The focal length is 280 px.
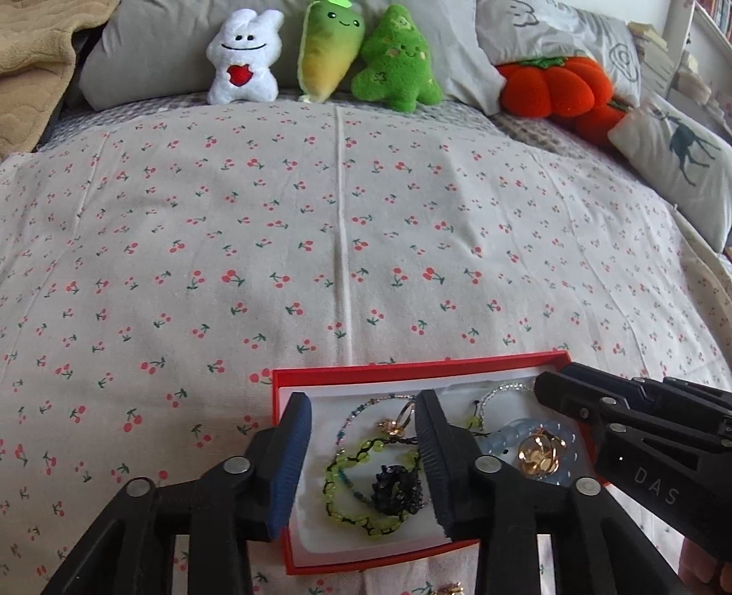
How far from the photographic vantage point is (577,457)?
157mm

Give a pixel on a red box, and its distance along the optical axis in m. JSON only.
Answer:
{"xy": [412, 372], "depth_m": 0.169}

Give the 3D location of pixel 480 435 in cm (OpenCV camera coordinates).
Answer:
(6.2, 6.9, 16.5)

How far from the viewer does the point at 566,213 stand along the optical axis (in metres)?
0.38

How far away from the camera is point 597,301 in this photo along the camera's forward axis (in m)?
0.30

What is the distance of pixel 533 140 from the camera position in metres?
0.58

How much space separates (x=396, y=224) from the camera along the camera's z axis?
1.036 ft

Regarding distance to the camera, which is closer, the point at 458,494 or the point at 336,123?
the point at 458,494

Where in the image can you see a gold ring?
[403, 419]

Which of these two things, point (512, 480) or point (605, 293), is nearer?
point (512, 480)

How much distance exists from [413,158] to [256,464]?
36.0 centimetres

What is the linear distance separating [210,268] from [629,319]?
1.383 ft

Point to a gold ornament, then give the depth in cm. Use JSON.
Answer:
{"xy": [540, 453], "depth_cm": 15.8}

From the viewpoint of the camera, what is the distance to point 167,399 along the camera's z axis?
17.8 centimetres

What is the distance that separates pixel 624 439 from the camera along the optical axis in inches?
3.16

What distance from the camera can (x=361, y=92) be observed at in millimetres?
486

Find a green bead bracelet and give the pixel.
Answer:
[348,494]

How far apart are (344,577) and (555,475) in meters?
0.13

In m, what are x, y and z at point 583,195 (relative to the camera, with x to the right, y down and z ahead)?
(0.327, -0.170, 0.409)

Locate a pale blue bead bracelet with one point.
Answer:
(508, 435)

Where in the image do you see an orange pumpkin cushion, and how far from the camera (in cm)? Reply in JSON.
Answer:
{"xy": [558, 87], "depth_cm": 54.4}

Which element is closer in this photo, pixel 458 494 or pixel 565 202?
pixel 458 494

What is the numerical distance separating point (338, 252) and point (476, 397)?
16.2cm
